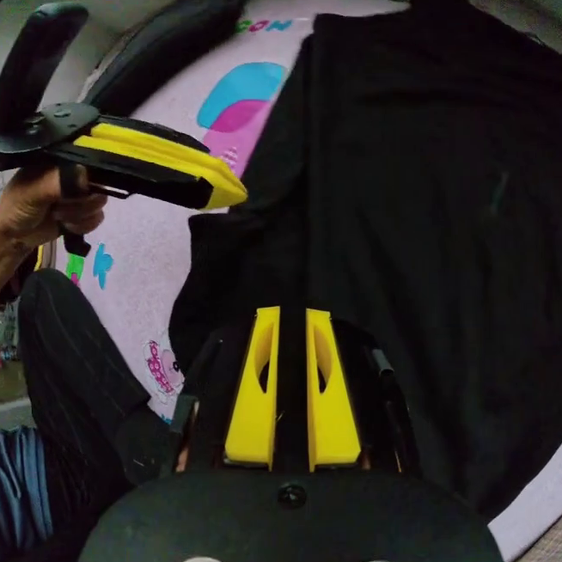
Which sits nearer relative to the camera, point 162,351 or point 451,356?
point 451,356

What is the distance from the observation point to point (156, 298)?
260mm

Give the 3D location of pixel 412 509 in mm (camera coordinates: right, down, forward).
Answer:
(29, 49, 32)

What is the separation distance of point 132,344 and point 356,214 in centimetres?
30.7

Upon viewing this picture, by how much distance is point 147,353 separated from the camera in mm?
264

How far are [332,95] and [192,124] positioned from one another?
0.184 meters

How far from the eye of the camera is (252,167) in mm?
194

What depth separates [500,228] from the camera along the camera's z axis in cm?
12.0

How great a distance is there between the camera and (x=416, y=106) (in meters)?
0.148

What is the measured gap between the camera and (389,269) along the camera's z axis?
0.501 ft

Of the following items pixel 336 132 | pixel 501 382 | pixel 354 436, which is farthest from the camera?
pixel 336 132

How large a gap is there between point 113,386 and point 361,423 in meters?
0.317

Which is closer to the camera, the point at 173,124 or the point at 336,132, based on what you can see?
the point at 336,132

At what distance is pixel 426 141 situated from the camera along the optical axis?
14.5cm

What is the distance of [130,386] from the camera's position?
25.7cm

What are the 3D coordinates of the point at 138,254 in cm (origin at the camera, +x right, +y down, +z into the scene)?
(-18.7, -3.8, 28.6)

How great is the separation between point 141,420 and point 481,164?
0.414m

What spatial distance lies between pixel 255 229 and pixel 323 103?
12.9 cm

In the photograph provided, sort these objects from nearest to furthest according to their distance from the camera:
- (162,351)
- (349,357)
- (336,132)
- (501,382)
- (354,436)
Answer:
1. (354,436)
2. (349,357)
3. (501,382)
4. (336,132)
5. (162,351)

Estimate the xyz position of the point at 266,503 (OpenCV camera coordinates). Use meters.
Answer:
(-0.004, 0.047, 0.037)

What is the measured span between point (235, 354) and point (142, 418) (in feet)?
0.817

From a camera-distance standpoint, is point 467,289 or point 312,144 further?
point 312,144

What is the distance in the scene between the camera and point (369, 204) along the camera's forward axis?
161 millimetres
